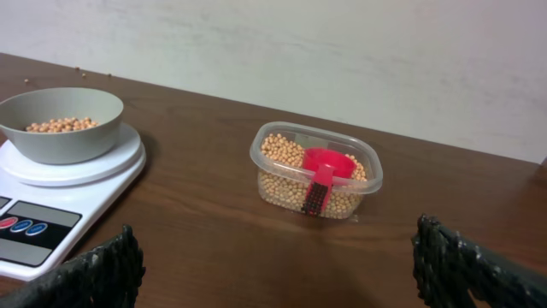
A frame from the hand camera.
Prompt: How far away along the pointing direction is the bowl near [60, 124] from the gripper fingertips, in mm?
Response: 240 mm

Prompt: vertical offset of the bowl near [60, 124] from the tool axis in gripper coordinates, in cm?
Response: down 3.5 cm

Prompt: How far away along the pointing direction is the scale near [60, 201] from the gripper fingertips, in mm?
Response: 157 mm

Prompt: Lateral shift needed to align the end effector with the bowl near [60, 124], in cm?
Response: left 25.5 cm

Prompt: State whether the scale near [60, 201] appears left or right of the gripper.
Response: left

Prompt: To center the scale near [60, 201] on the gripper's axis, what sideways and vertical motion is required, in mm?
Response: left 212 mm and down 88 mm

